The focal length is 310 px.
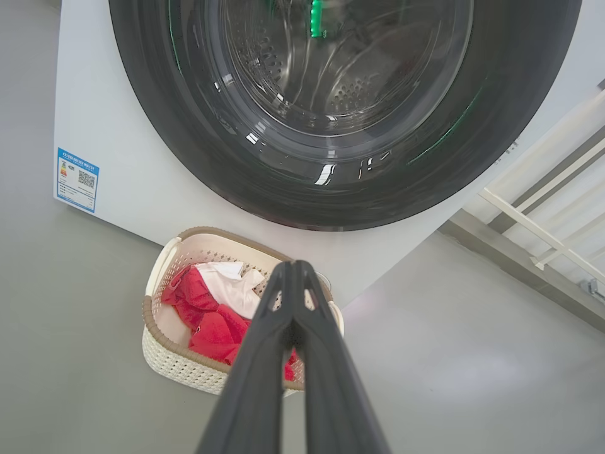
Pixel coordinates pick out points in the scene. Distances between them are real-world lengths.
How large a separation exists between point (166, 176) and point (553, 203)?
170.3cm

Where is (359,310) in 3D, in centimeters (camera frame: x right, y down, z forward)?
(14.3, 21.1, 77.9)

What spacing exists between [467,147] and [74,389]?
1.904ft

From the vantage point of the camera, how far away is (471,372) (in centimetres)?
84.3

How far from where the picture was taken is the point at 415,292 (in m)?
0.97

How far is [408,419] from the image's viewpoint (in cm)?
62.5

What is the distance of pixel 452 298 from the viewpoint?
1067 millimetres

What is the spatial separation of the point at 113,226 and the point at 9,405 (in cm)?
31.8

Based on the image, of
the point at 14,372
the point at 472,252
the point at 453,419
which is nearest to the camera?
the point at 14,372

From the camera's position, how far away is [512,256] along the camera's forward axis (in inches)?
58.51

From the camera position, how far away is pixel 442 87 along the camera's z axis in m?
0.36

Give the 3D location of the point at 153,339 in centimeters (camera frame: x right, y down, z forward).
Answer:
(-17.1, 13.0, 34.8)

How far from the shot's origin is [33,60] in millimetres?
784

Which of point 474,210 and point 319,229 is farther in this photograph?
point 474,210

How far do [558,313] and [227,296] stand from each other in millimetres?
1689

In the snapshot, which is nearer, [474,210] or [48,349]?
[48,349]

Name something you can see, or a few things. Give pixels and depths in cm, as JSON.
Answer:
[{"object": "white railing", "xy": [582, 264], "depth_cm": 155.8}]

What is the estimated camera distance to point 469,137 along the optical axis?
362 mm
